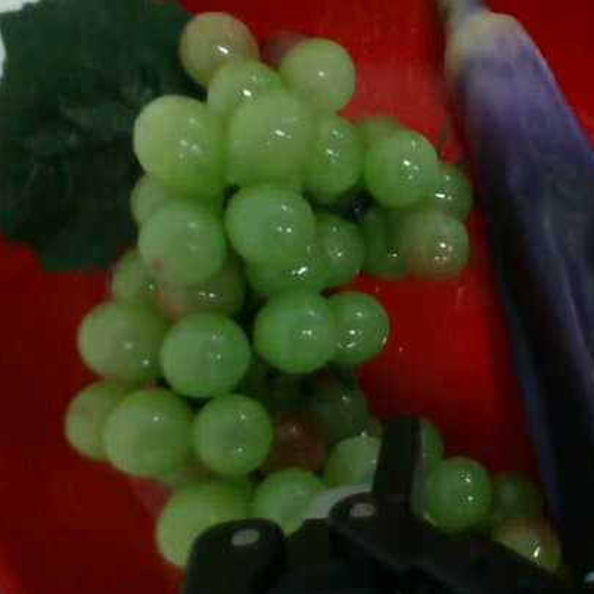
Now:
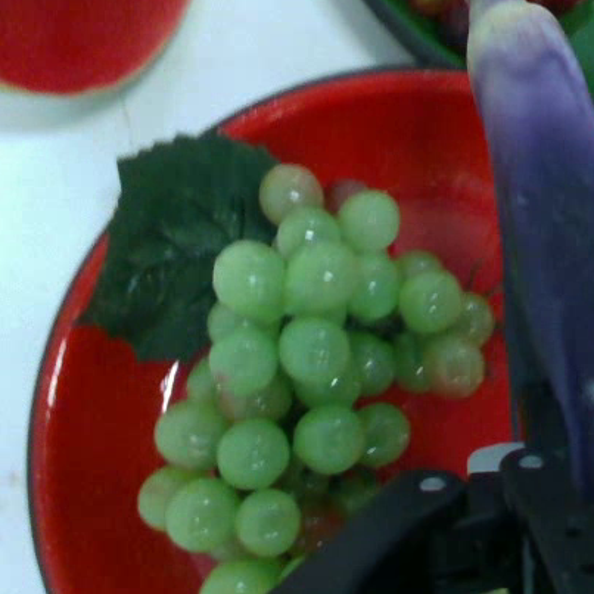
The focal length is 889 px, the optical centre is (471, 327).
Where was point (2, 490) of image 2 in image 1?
out of view
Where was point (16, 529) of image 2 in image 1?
out of view
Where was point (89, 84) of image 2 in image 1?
out of view
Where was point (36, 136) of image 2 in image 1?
out of view
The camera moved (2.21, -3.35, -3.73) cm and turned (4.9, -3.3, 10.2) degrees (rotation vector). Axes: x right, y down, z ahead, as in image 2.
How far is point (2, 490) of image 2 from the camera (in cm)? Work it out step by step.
Same point in image 1: out of view, so can't triangulate
Estimated depth ~ 31.3 cm
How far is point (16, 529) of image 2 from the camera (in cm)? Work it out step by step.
Same point in image 1: out of view, so can't triangulate
Estimated depth ~ 31.1 cm
